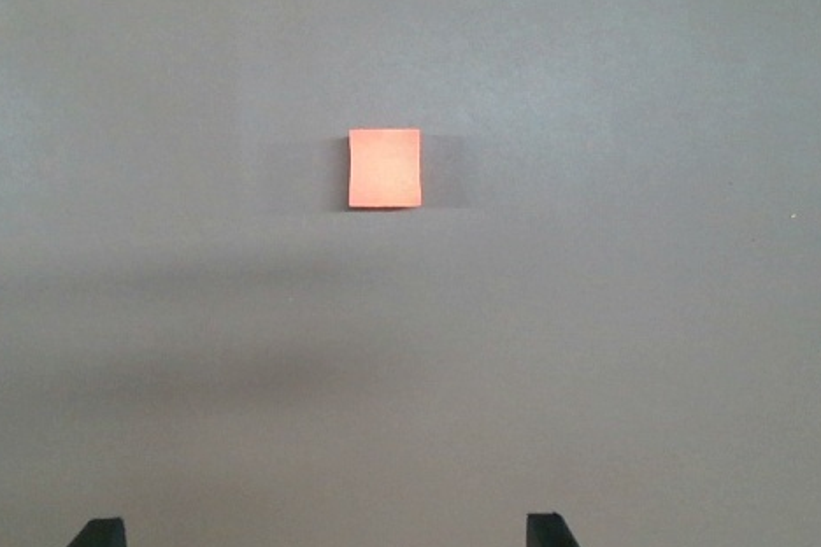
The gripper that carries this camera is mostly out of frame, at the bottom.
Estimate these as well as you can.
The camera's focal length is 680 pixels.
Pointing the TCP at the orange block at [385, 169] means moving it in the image up.
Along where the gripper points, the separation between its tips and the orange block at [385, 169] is 42 cm.
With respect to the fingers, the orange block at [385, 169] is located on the right.
